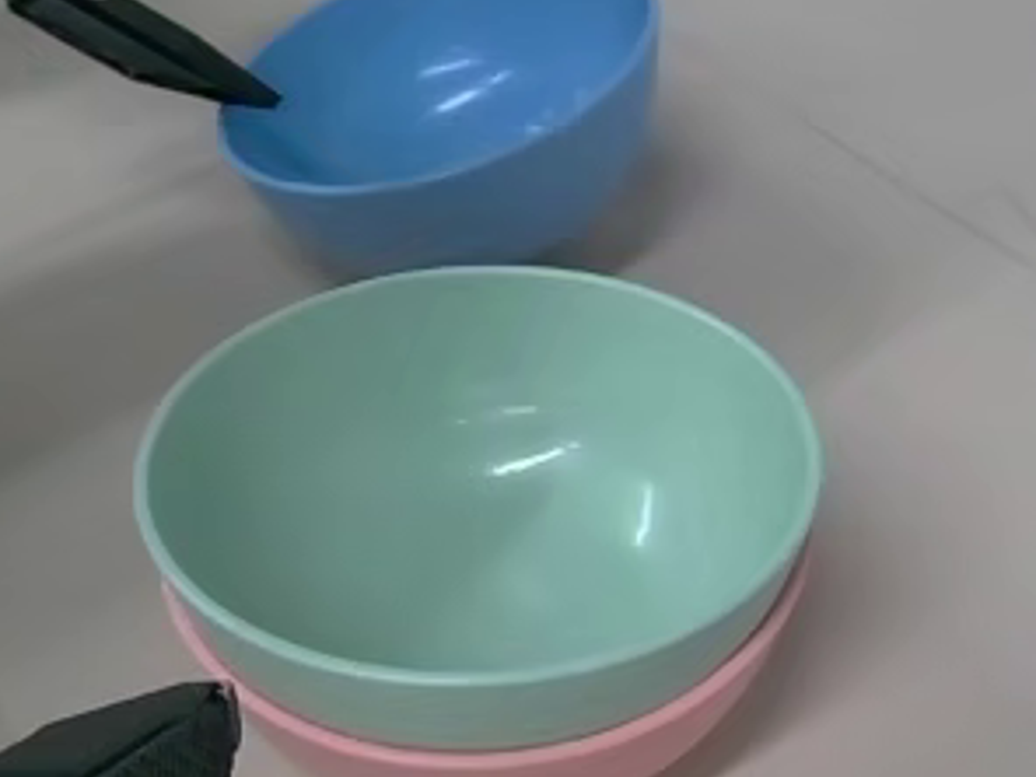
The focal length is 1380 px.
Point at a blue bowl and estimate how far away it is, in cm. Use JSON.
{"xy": [460, 120], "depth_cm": 46.3}
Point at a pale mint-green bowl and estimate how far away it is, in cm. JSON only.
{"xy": [460, 505], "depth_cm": 33.5}
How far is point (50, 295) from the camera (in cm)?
42.5
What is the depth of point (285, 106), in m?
0.43
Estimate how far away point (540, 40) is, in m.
0.47
